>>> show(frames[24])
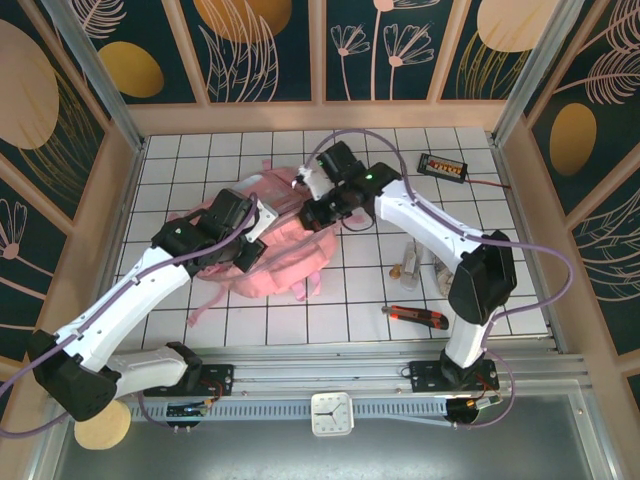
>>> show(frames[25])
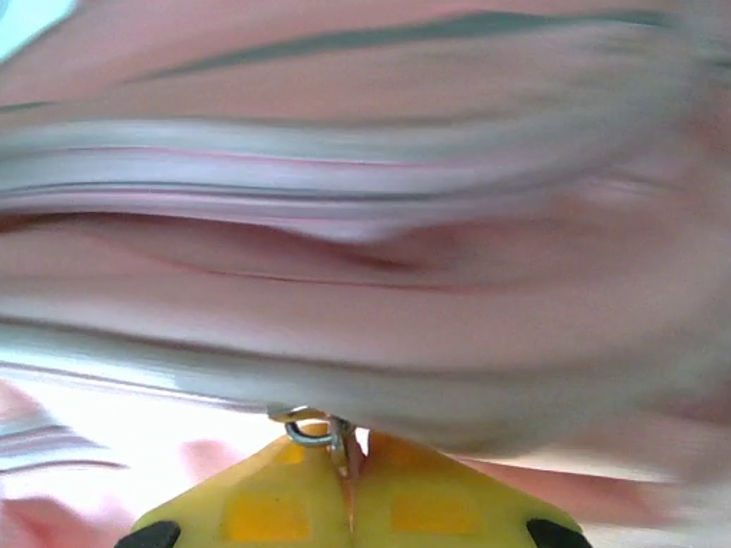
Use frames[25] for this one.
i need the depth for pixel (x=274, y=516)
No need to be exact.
3 inches

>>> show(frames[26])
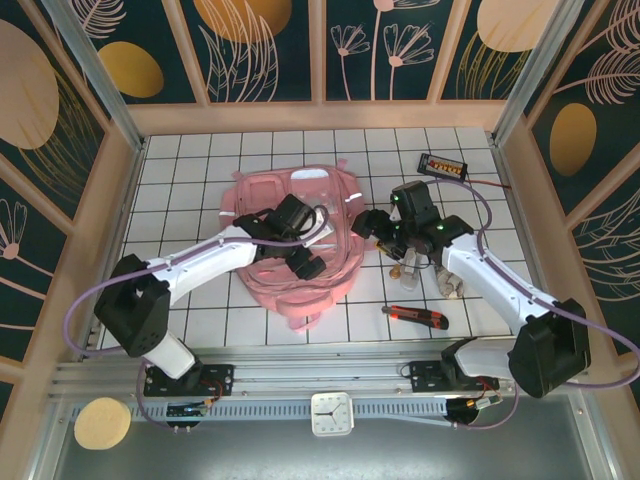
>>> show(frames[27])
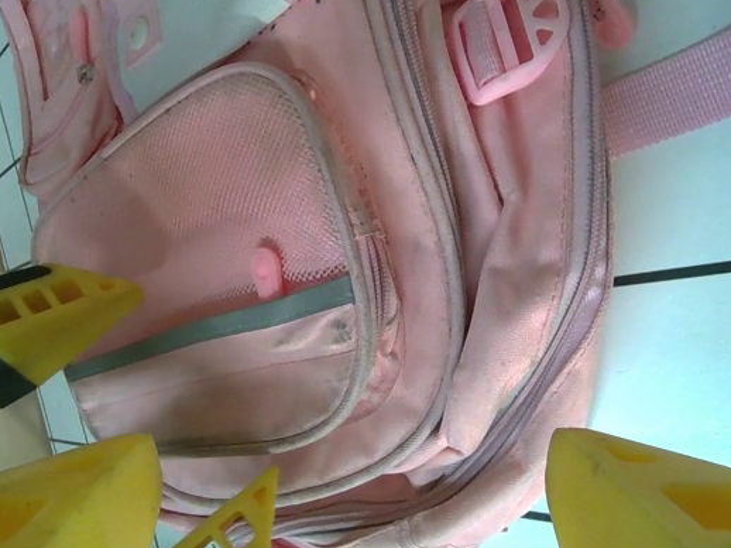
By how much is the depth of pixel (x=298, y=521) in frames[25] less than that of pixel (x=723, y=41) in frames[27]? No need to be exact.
4 inches

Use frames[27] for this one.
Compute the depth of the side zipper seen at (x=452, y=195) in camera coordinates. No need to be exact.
8 inches

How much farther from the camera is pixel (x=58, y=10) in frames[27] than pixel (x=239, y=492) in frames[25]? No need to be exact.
9 inches

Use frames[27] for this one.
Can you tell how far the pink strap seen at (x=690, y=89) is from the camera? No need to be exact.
7 inches

